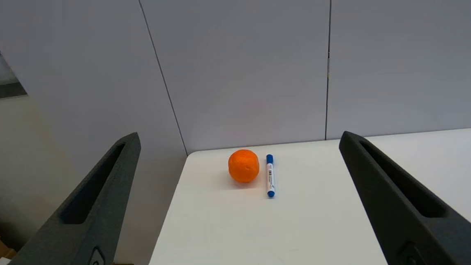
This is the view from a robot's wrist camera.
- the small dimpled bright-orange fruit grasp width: 7.0 cm
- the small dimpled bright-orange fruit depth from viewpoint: 60.5 cm
